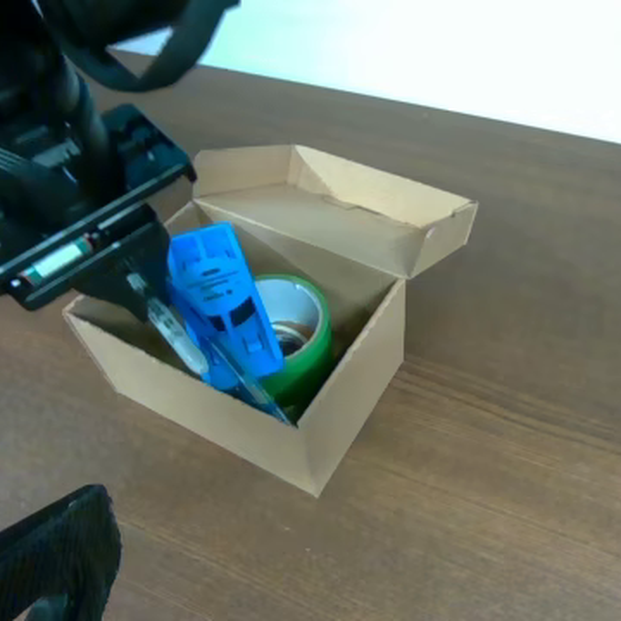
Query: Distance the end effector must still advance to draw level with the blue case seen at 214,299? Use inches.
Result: The blue case seen at 214,299 is 10.8 inches ahead.
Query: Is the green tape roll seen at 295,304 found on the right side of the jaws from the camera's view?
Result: no
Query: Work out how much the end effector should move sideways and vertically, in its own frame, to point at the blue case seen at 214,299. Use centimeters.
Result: To center the blue case seen at 214,299 on the tool axis, the gripper moves 11.9 centimeters to the left and 8.0 centimeters down.
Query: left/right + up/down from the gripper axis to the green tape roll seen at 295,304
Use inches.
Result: Shift 2.9 inches to the left and 4.1 inches down.
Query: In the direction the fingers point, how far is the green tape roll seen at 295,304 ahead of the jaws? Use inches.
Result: About 12.7 inches along the axis.
